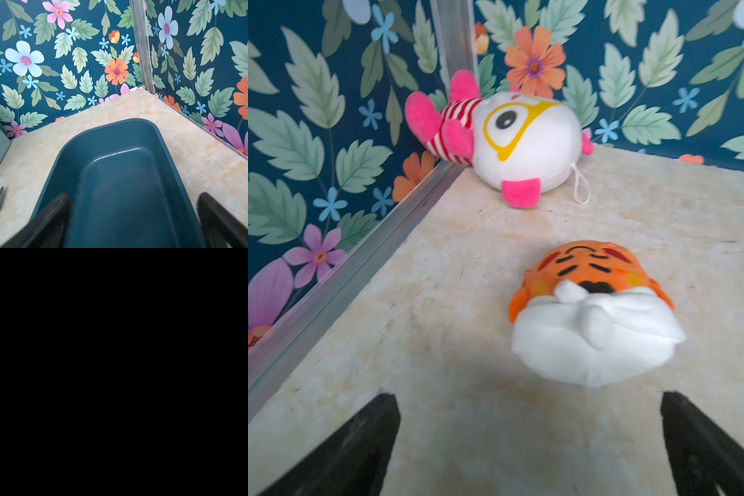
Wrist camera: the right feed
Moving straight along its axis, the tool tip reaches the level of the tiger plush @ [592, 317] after 4.1cm.
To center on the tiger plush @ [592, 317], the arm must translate right.
